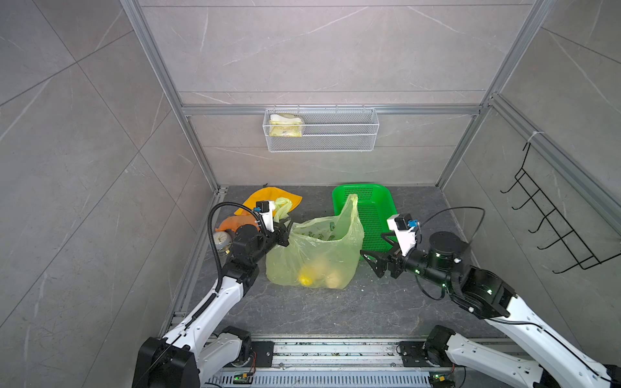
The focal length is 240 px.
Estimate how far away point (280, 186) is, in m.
1.23
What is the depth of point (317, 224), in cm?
80.5
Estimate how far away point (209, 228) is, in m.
0.59
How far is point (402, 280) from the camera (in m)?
0.92
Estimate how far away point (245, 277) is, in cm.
58.0
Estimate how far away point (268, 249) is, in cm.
67.8
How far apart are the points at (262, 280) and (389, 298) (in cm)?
48.5
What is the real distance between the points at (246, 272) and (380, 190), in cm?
74.5
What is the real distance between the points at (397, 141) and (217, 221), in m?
0.92
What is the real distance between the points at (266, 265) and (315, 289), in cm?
21.8
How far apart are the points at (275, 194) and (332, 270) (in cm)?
48.8
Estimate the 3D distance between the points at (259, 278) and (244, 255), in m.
0.36
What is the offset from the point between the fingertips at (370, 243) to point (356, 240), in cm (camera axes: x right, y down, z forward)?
-2.7, 0.3, 7.0
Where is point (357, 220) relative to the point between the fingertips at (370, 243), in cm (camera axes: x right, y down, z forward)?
-2.6, -5.7, 4.9
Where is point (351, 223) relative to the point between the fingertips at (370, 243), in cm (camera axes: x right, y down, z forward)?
-4.5, -5.0, 4.9
